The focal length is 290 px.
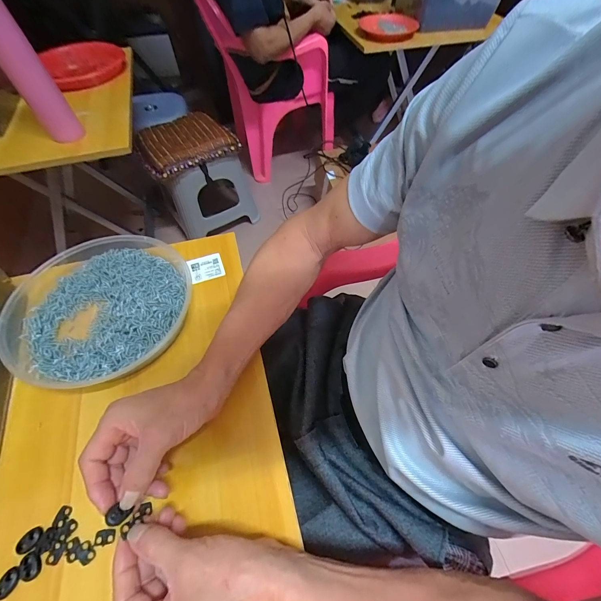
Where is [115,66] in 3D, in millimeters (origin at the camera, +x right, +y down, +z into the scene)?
(-537, -679, 892)

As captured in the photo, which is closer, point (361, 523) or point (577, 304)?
point (577, 304)

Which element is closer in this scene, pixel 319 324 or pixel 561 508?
pixel 561 508

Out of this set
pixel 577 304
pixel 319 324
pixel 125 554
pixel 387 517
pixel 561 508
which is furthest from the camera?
pixel 319 324

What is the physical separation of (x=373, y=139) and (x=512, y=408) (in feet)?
4.505

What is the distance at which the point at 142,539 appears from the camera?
231mm

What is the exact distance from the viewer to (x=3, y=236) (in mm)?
838

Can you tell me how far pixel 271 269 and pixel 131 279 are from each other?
220 millimetres

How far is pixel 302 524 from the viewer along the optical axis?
34.0 cm

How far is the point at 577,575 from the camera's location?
0.249 meters

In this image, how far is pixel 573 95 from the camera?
0.577ft

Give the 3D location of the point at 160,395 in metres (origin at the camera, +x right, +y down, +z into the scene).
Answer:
(-0.132, 0.091, 0.281)

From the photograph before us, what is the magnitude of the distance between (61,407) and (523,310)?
1.532 feet

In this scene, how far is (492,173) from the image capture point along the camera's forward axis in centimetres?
21.1

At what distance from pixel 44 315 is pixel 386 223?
45.9cm

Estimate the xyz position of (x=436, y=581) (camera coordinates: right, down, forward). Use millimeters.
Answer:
(111, 230, 232)

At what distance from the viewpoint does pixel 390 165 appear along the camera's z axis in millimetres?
282

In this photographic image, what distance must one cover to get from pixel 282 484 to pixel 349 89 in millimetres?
1407

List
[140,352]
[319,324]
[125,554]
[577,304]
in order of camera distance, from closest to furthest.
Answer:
[577,304]
[125,554]
[140,352]
[319,324]

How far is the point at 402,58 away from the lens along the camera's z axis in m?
1.105

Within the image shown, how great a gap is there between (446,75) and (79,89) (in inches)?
36.96

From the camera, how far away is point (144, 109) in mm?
1120

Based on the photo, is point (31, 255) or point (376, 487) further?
point (31, 255)
